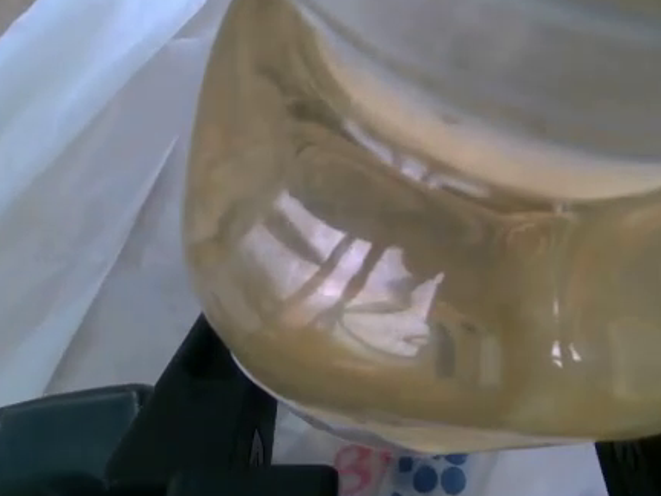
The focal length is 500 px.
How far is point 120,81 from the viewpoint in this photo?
0.676 ft

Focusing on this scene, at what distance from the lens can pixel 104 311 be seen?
0.679 feet

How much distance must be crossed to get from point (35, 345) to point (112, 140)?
0.083 m

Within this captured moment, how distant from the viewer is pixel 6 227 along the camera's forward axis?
0.182 metres

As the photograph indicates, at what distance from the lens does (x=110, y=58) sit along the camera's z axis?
0.204 m

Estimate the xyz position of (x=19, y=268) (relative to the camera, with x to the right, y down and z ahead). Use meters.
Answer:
(-0.110, 0.007, 0.187)

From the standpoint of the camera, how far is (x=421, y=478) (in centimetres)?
17.6

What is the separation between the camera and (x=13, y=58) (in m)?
0.188

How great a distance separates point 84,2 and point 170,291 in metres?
0.118

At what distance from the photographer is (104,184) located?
209 mm

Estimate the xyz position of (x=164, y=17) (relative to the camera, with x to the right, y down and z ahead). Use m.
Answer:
(-0.068, -0.095, 0.212)

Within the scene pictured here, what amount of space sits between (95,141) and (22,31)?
4.3cm

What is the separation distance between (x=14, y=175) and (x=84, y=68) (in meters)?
0.049

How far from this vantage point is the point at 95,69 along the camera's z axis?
0.660 feet

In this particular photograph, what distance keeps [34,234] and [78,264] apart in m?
0.020

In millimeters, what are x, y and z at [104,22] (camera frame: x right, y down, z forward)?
(-88, -89, 205)

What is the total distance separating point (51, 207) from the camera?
194mm

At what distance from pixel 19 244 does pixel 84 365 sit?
0.165ft
